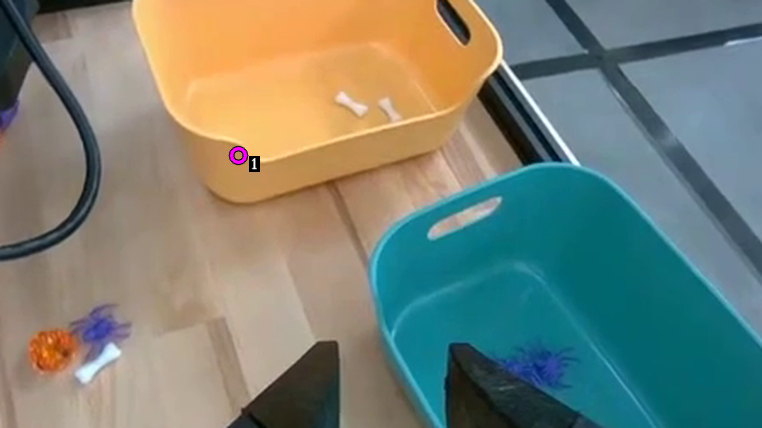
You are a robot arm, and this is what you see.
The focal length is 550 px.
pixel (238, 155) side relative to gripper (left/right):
left
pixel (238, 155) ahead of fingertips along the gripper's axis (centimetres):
20.3
